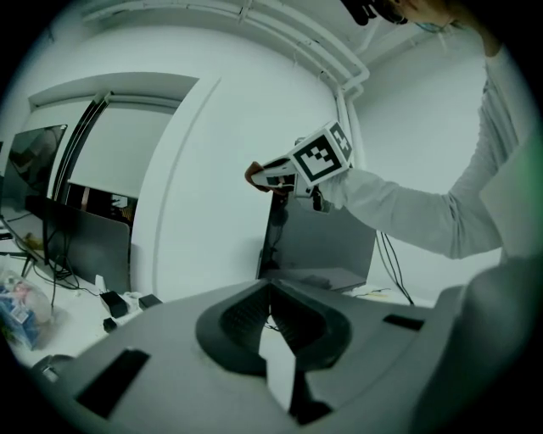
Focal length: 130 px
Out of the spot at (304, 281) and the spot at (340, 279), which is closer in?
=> spot at (304, 281)
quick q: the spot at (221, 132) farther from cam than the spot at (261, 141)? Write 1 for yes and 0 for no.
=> 0
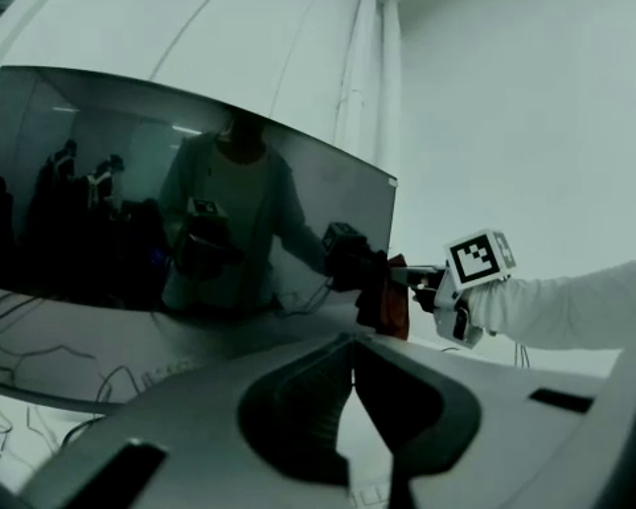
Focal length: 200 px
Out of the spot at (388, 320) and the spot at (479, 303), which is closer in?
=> spot at (479, 303)
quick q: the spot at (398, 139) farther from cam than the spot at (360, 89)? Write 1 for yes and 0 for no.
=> 1
